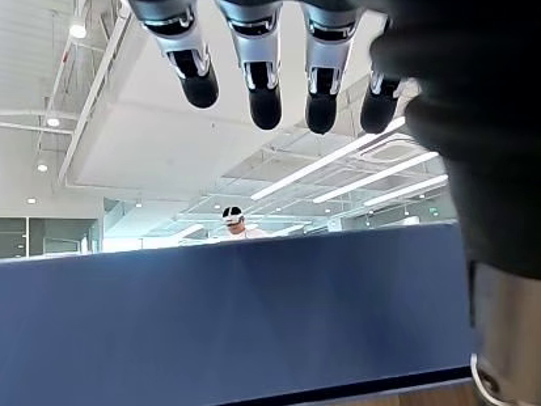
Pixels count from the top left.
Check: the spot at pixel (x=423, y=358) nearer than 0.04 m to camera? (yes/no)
no
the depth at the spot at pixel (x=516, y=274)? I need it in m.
0.060 m
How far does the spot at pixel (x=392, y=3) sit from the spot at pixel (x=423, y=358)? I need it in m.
0.071 m
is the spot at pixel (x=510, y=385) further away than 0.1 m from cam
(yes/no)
no
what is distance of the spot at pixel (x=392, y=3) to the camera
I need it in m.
0.056 m
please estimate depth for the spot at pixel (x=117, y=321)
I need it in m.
0.087 m
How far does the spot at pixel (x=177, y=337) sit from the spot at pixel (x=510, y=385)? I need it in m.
0.065 m
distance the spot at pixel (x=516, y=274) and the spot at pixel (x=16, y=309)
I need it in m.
0.095 m
